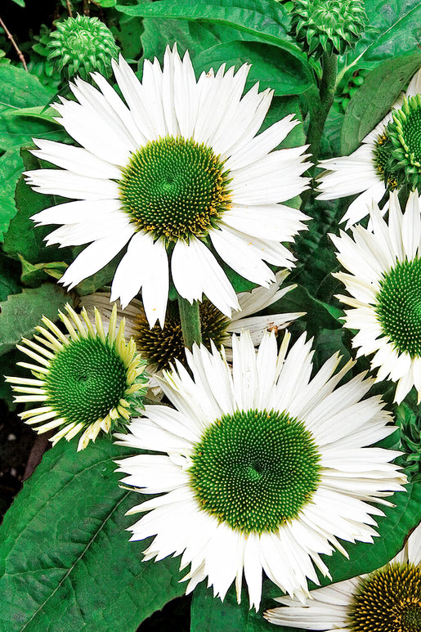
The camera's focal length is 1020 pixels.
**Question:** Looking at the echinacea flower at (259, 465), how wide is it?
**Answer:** 83 mm

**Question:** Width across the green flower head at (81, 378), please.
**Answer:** 38 mm

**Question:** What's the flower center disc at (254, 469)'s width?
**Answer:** 37 mm

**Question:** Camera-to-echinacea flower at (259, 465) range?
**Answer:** 304 mm

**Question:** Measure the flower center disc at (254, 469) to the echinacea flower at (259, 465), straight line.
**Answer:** 2 mm

